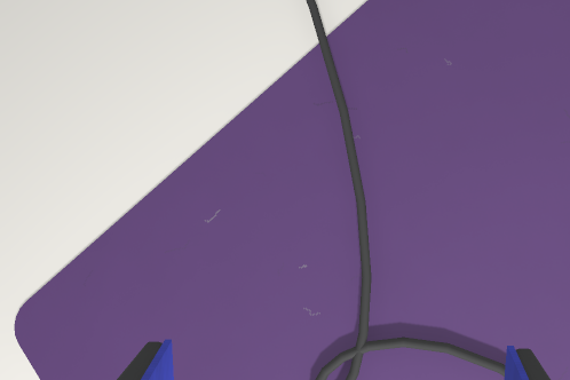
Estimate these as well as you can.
1. Straight-line distance, gripper fingertips to point (474,286)?
(A) 0.06 m
(B) 0.03 m
(C) 0.10 m
(D) 0.19 m
(C)
2. Straight-line distance, gripper fingertips to point (446,174)?
(A) 0.12 m
(B) 0.22 m
(C) 0.41 m
(A)
